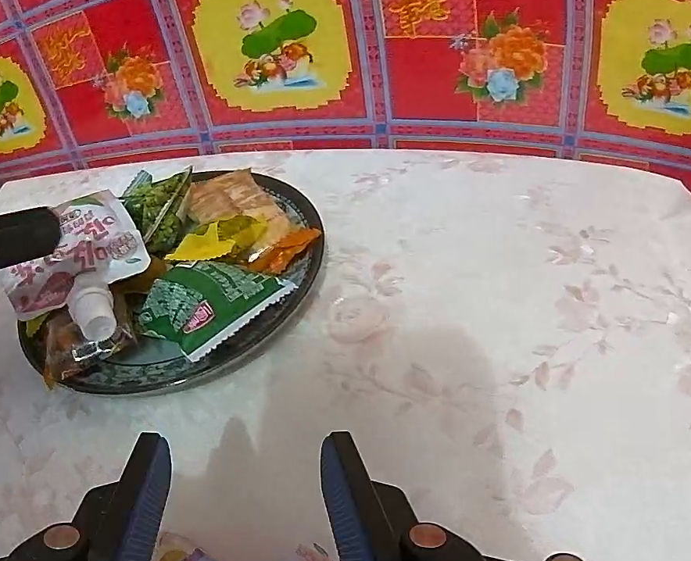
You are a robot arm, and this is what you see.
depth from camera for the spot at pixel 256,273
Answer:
20.5cm
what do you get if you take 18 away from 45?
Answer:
27
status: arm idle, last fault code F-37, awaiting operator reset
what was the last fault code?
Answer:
F-37
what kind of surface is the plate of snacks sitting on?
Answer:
a white floral-patterned tabletop
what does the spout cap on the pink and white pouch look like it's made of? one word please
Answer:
plastic
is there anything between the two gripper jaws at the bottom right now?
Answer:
no, the jaws are open and not holding anything.
